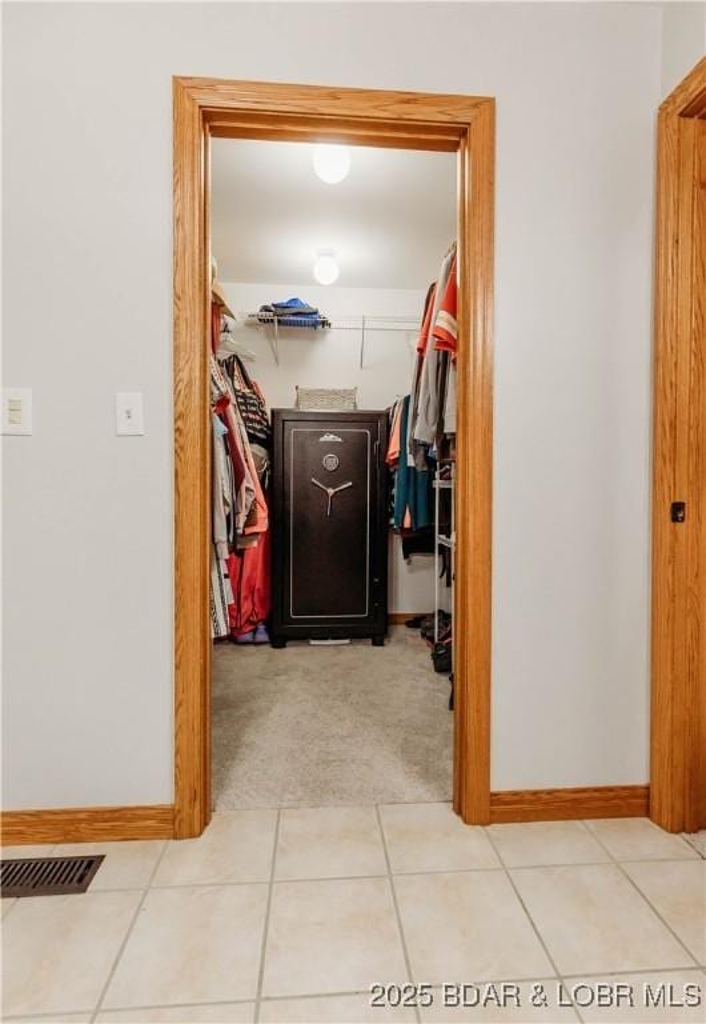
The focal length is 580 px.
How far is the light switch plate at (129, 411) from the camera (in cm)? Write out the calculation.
Endpoints: (128, 392), (130, 436)
Physical span ≈ 12.2 cm
Apparent span = √((130 - 128)² + (436 - 392)²) = 44 px
Distance from the camera = focal length · physical span / apparent span = 580 · 12.2 / 44 = 160.8 cm
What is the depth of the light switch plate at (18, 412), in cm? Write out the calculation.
Endpoints: (17, 388), (17, 435)
Physical span ≈ 12.7 cm
Apparent span = 435 - 388 = 47 px
Distance from the camera = focal length · physical span / apparent span = 580 · 12.7 / 47 = 156.7 cm
